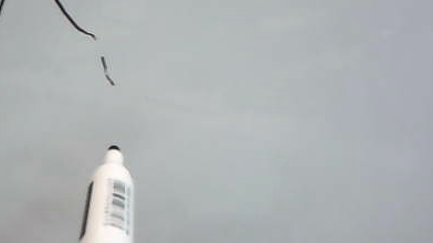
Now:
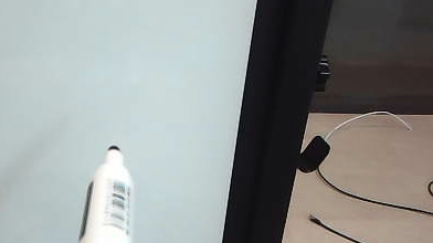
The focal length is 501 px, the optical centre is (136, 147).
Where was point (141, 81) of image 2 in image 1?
out of view
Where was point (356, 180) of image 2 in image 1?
out of view
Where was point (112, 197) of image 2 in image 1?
moved
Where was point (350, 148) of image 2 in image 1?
out of view
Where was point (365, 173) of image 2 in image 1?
out of view
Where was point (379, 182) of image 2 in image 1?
out of view
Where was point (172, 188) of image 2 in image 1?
out of view
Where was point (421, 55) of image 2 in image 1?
out of view
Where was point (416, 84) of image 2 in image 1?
out of view
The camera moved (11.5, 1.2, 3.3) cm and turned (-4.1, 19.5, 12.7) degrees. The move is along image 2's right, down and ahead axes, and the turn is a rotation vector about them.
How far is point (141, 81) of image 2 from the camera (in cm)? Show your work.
Match in image 1: out of view, so can't triangulate
Depth by eye ≈ 29.3 cm
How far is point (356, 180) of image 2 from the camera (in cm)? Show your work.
Match in image 1: out of view, so can't triangulate
Depth by eye ≈ 202.9 cm
